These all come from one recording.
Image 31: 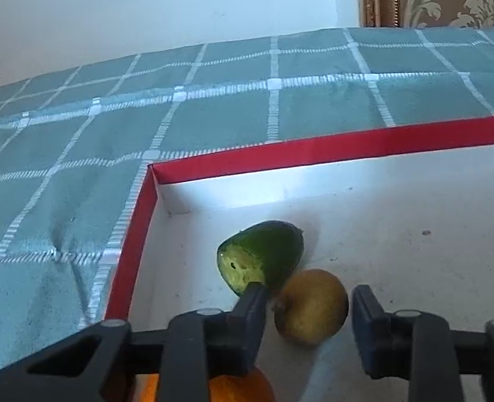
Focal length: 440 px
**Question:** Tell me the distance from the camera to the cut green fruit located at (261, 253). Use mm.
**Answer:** 181mm

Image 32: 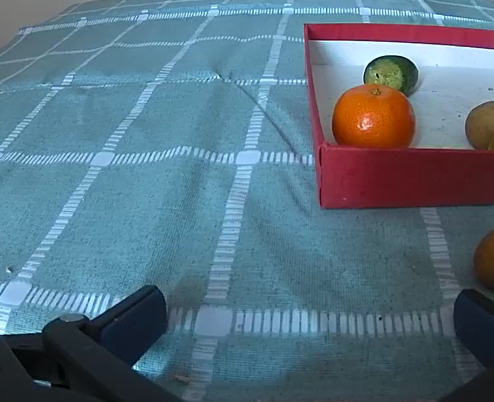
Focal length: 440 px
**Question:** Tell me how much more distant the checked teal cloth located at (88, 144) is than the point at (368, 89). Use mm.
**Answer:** 53mm

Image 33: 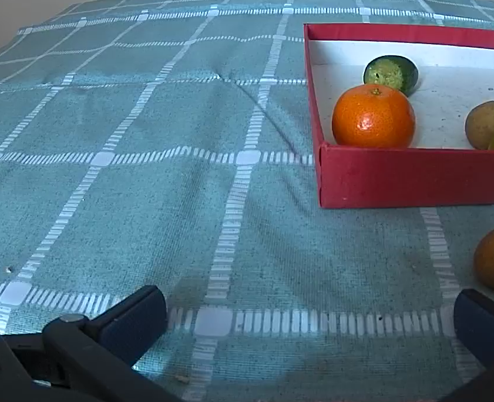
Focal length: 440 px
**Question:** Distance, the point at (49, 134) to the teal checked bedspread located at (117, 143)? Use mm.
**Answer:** 61mm

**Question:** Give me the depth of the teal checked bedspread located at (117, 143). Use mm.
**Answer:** 261mm

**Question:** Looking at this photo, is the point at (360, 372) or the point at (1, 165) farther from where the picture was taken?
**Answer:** The point at (1, 165)

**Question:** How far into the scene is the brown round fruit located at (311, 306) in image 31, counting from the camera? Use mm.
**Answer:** 154mm

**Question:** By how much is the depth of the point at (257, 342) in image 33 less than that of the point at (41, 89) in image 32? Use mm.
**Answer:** 197mm

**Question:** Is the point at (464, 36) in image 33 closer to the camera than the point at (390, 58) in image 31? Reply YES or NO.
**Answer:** YES

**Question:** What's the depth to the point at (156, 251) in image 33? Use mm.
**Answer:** 184mm

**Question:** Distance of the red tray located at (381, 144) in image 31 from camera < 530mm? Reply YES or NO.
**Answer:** YES

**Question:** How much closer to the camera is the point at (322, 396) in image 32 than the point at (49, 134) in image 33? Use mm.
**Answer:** 152mm

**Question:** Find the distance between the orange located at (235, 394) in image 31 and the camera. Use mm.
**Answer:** 120mm

